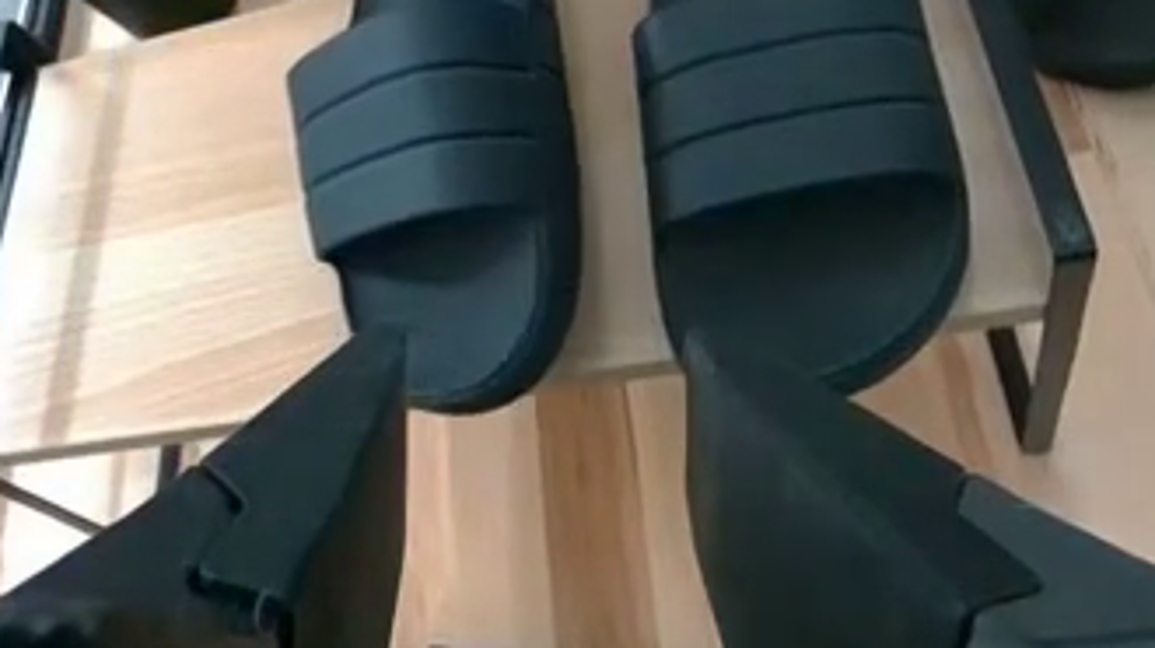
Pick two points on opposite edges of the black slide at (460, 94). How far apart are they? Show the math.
Real size ≈ 8.6 cm
Endpoints: (297, 117), (560, 81)
Size in the image = √((560 − 297)² + (117 − 81)²) = 265 px
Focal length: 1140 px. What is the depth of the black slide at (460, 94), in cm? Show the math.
Distance from the camera = focal length × real size ÷ size in the image = 1140 × 8.6 ÷ 265 = 37.0 cm
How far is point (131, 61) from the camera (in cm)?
52.3
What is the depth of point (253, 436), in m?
0.080
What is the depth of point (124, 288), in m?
0.454
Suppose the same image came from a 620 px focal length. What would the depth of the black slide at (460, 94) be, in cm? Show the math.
Distance from the camera = focal length × real size ÷ size in the image = 620 × 8.6 ÷ 265 = 20.1 cm
